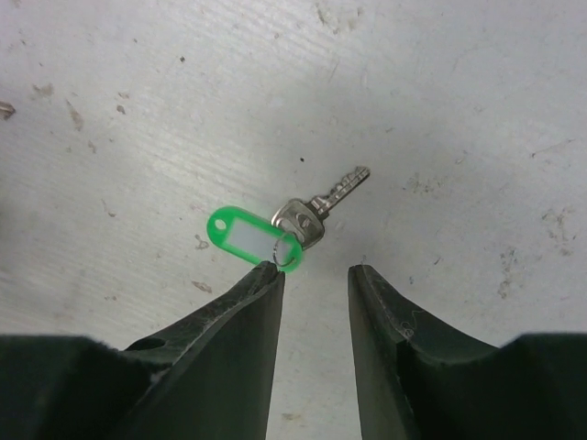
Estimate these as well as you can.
1. how far sideways is the green-tagged key located at x=251, y=236 from the tool tip
Give it in centimetres. Count right as positive.
-3.1
2. How far must you still advance to be level with the green-tagged key located at x=251, y=236? Give it in centimetres.
3.8
